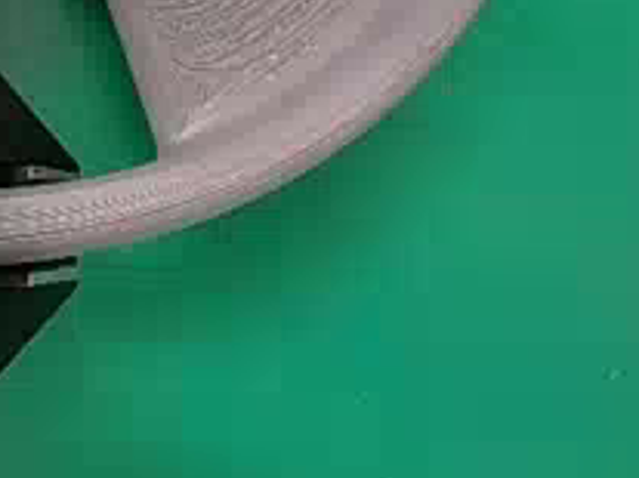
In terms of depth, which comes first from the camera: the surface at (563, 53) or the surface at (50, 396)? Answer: Pretty sure it's the surface at (50, 396).
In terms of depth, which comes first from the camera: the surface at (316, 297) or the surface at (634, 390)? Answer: Pretty sure it's the surface at (316, 297).
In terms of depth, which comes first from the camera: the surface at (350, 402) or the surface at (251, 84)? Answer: Pretty sure it's the surface at (251, 84).
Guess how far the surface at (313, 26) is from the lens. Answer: It's 15.6 cm away.
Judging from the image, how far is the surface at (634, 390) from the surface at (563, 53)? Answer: My estimate is 18.0 cm.
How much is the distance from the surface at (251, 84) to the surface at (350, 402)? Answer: The distance is about 16.6 cm.
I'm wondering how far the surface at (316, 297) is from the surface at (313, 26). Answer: Best guess: 13.6 cm.
